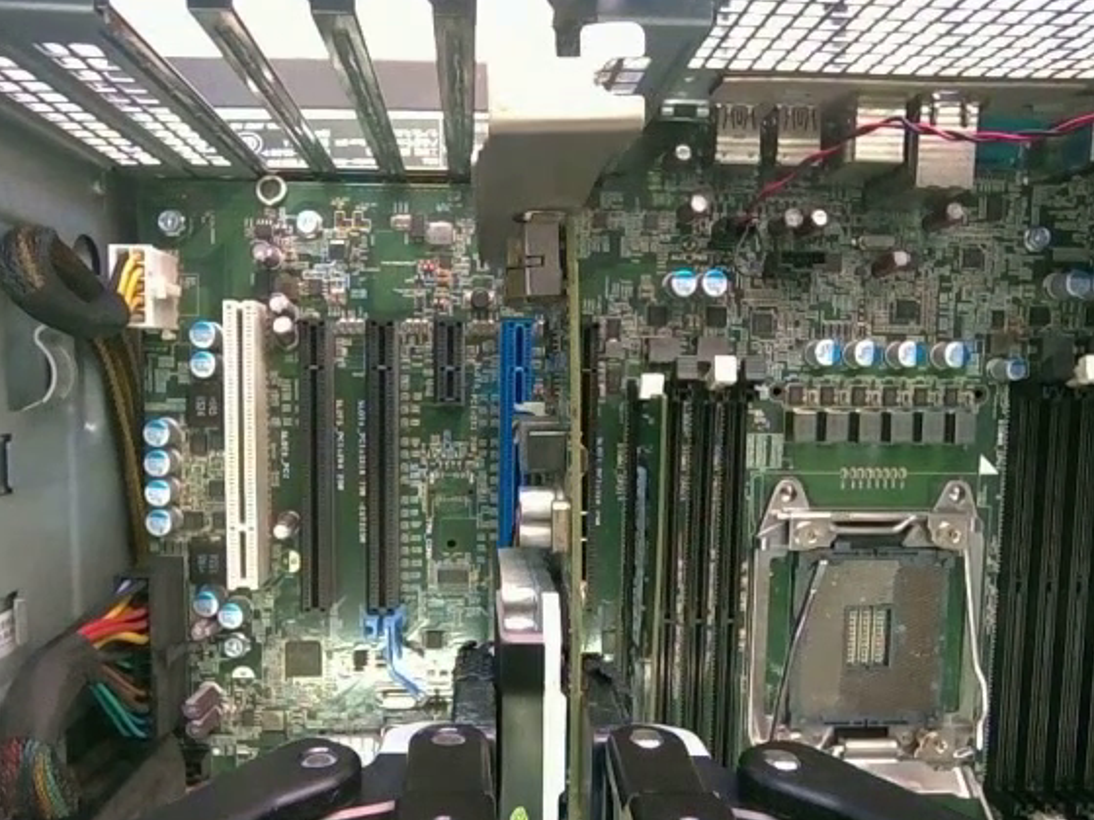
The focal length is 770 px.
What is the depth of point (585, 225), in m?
0.238
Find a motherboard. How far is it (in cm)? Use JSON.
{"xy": [399, 254], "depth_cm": 23.7}
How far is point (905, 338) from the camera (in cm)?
24.4
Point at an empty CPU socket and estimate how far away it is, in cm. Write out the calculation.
Pixel: (866, 627)
Edge pixels: (863, 729), (868, 511)
Size in pixels = √((868 − 863)² + (729 − 511)²) = 218 px
True size ≈ 7.3 cm
Depth = focal length × true size / size in pixels = 770 × 7.3 / 218 = 25.8 cm
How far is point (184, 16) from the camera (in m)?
0.133
